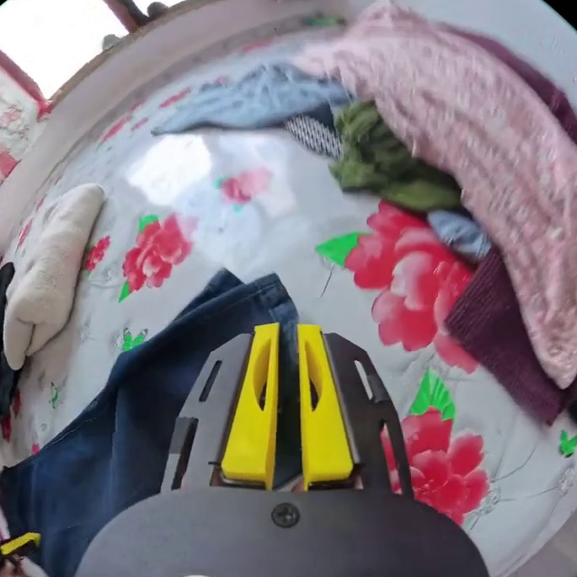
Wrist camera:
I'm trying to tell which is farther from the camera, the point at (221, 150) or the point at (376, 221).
point at (221, 150)
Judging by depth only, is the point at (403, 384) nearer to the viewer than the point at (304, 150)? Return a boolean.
true
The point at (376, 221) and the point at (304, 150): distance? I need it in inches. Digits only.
7.1
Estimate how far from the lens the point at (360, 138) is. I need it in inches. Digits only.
10.3
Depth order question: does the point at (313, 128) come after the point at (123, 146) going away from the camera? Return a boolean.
false
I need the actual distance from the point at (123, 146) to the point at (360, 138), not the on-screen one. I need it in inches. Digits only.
31.9
